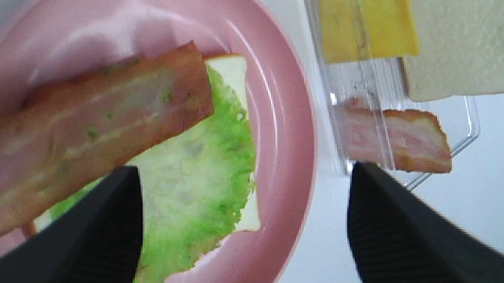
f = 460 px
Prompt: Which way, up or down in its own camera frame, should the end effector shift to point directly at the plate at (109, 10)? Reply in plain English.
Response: The gripper should go up.

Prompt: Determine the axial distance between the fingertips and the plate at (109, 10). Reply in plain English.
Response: 14.4 cm in the pointing direction.

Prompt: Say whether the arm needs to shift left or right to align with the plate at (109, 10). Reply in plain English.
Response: The answer is left.

